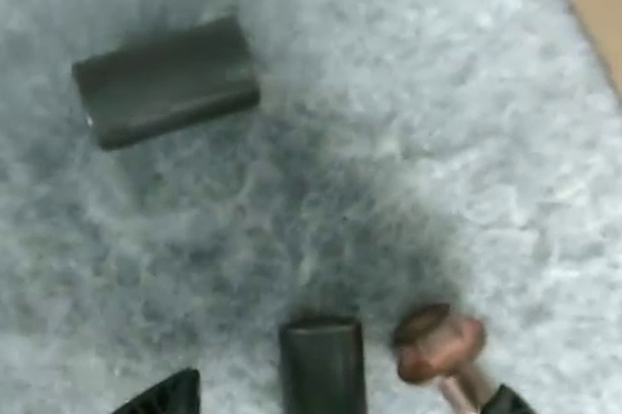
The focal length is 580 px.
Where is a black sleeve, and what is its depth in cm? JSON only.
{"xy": [324, 404], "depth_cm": 11.7}
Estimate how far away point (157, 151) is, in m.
0.126
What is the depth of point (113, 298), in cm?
12.7
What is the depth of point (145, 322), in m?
0.128
